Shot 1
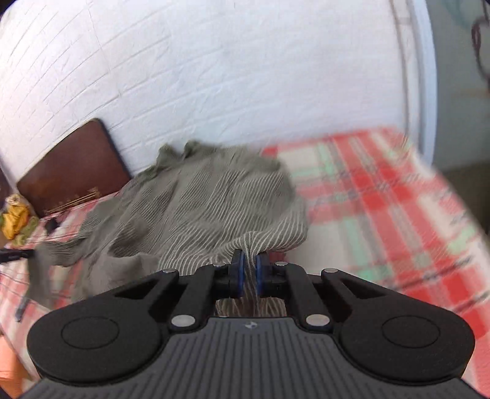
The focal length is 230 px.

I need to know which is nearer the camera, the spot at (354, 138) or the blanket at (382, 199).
the blanket at (382, 199)
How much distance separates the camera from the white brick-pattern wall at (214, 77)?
42.8 cm
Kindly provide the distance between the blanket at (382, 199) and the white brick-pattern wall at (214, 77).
39.6 cm
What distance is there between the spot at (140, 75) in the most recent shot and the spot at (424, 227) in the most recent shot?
59.9 cm
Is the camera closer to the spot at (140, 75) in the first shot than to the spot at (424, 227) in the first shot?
no
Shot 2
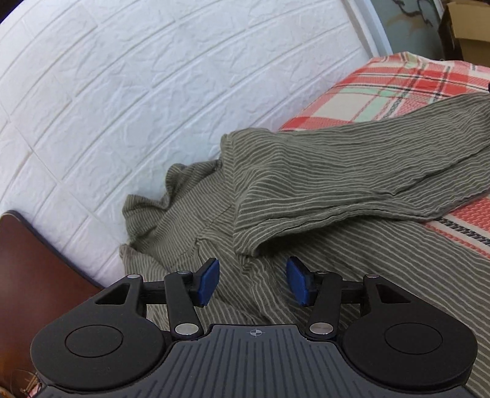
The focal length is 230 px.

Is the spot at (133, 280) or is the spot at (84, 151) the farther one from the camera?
the spot at (84, 151)
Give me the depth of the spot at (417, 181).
14.6 cm
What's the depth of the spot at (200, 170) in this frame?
33.0 cm
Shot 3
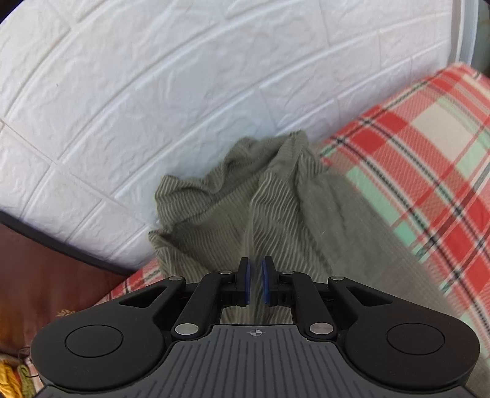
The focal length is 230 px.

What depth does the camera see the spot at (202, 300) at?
7.6 cm
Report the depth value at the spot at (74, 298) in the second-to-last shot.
28.8 cm
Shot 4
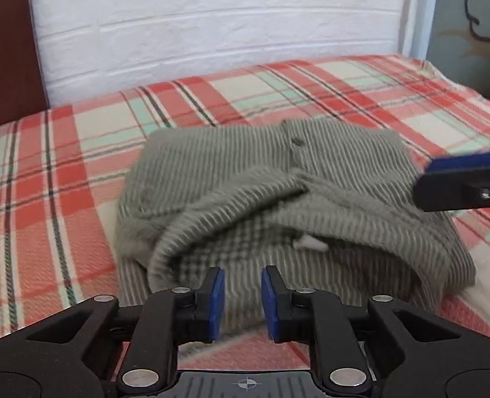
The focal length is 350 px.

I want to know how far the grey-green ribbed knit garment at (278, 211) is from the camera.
23.5 cm
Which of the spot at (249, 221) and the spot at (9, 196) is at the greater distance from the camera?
the spot at (9, 196)
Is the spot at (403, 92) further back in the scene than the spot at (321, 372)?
yes
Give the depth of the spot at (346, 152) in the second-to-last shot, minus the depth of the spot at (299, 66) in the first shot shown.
-16.3 cm
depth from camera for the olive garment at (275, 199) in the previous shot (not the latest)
20.8 cm
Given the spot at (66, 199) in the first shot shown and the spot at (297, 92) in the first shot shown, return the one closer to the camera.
the spot at (297, 92) in the first shot shown
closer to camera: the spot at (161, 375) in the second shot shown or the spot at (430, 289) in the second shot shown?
the spot at (161, 375) in the second shot shown
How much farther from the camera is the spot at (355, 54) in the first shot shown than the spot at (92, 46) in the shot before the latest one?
25.1 cm
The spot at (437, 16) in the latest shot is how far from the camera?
75.5 cm
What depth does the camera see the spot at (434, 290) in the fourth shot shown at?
19.5 cm
